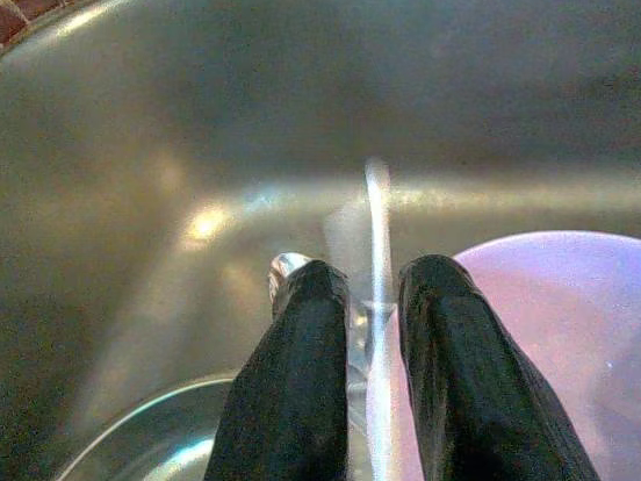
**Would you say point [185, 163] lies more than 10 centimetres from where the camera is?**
Yes.

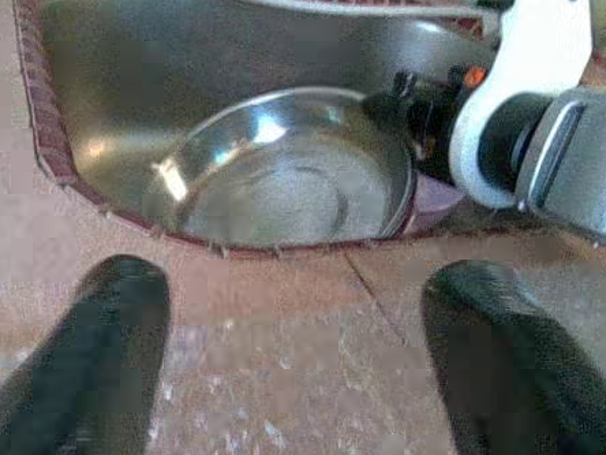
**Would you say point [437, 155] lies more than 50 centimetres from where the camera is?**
No.

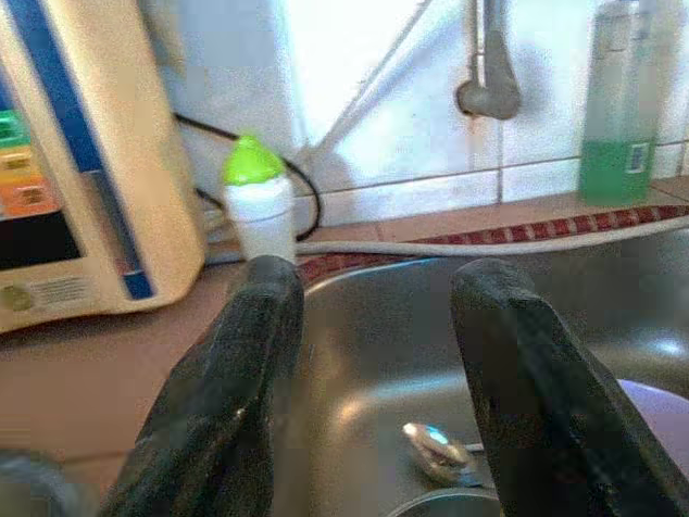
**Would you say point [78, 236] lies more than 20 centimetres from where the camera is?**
Yes.

